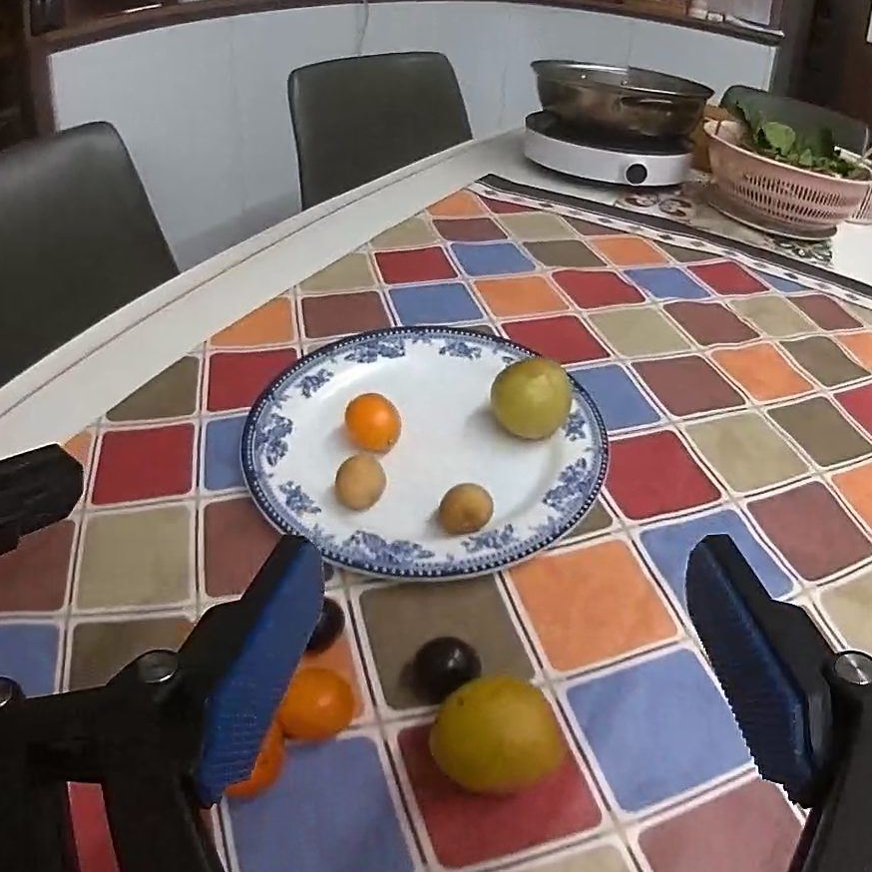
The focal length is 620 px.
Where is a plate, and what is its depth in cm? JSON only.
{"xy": [437, 375], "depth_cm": 41.9}
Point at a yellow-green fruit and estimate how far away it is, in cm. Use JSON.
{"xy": [493, 739], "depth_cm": 18.7}
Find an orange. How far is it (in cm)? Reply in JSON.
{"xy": [321, 703], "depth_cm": 20.7}
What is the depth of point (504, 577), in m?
0.29
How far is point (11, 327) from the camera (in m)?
0.63
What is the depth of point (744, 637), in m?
0.08
